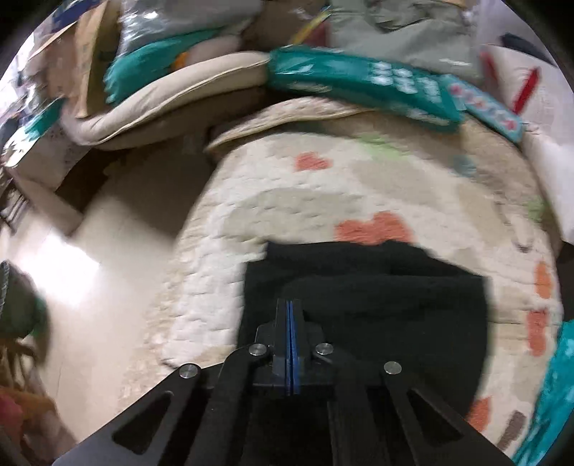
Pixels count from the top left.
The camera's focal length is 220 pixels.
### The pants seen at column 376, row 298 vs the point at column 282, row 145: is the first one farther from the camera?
no

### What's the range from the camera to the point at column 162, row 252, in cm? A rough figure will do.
60 centimeters

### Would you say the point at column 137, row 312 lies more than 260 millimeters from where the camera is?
yes

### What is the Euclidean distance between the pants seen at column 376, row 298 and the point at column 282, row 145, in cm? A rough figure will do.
24 centimeters

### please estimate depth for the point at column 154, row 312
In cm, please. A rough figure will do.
21 centimeters

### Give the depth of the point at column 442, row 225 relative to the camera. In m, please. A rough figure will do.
0.22 meters

